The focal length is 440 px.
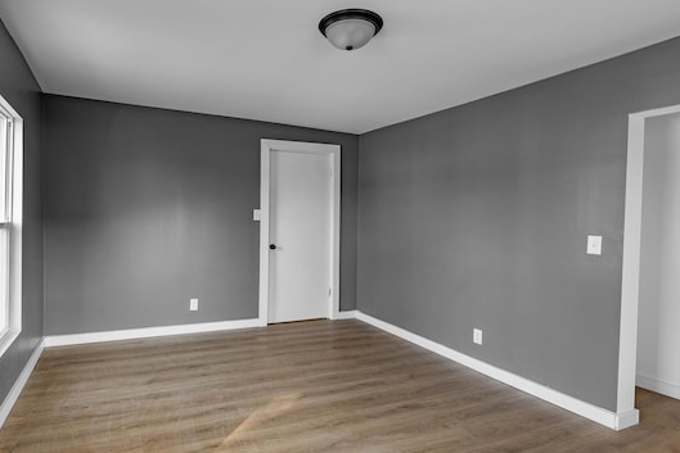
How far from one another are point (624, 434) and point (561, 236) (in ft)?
4.27

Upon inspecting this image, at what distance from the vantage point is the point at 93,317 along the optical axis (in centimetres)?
422

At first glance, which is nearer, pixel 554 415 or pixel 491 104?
pixel 554 415

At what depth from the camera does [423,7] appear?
233 cm

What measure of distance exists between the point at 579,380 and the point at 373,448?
1574mm

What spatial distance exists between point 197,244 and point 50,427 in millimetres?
2388

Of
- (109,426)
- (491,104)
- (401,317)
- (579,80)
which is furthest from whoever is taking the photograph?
(401,317)

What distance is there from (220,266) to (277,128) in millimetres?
1707

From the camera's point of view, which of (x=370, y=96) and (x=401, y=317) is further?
(x=401, y=317)

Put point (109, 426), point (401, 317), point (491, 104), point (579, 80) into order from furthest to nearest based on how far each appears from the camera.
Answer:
point (401, 317)
point (491, 104)
point (579, 80)
point (109, 426)

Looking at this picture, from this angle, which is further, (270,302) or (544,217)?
(270,302)

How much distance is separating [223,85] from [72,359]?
2.71 metres

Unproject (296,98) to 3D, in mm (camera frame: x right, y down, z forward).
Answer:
(-403, -1162, 4044)

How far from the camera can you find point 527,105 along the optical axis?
11.6ft

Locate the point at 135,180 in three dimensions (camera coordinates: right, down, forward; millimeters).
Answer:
(-2076, -467, 4402)

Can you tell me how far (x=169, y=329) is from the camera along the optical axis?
454cm

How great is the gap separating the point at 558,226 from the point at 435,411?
61.9 inches

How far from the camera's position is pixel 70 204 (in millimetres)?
4126

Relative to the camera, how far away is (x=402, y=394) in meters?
3.27

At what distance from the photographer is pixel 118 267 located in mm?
4326

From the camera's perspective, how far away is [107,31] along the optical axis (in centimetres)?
262

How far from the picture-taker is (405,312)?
4795mm

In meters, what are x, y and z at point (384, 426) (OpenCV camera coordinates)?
(0.28, 1.25, 2.75)
